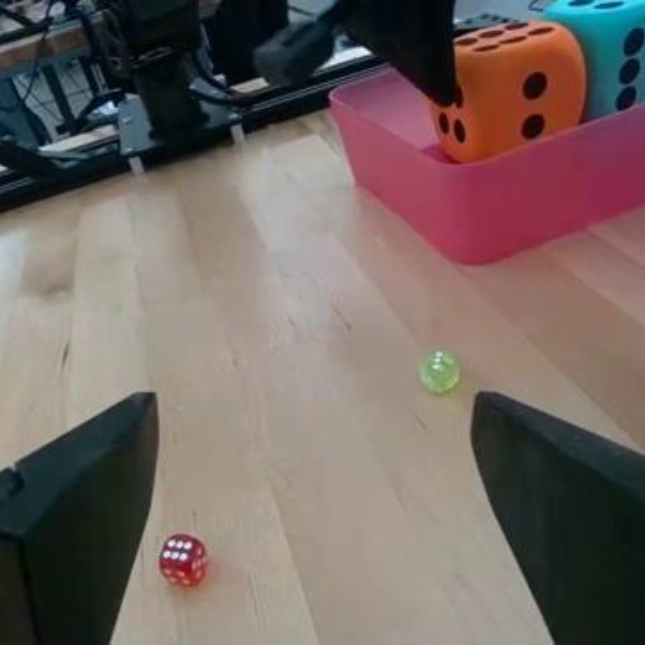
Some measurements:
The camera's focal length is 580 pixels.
| grip width for the small red die | 0.02m |
| nearer the camera, the small red die or the pink tray at column 491, row 206 | the small red die |
